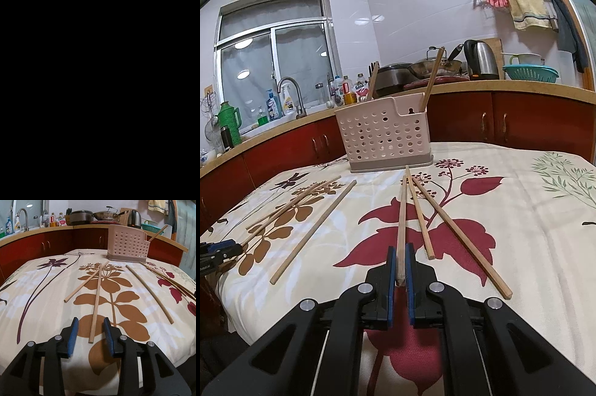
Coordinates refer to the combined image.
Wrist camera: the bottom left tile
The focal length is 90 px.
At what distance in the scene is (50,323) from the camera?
0.123 m

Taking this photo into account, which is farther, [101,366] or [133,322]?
[133,322]

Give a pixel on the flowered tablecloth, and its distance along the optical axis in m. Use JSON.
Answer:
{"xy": [34, 296], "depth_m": 0.163}

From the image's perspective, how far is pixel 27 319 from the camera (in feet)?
0.393

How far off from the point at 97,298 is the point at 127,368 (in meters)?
0.133

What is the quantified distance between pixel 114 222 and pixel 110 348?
106.5cm

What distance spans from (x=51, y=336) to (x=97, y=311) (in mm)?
78

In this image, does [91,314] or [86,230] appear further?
[86,230]

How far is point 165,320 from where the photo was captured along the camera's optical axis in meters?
0.134

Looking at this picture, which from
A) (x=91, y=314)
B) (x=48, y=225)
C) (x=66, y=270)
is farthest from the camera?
(x=48, y=225)

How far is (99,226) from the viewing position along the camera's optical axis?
26.02 inches

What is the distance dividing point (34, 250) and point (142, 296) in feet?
2.401

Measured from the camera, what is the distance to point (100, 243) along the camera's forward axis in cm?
77.1

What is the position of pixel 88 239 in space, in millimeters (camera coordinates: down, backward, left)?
(-585, -789, 80)

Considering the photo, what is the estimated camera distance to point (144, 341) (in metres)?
0.108

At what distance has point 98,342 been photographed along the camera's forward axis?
107mm

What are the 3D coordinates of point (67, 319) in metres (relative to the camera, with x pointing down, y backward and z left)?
(0.032, -0.132, 0.046)

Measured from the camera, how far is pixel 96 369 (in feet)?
0.265
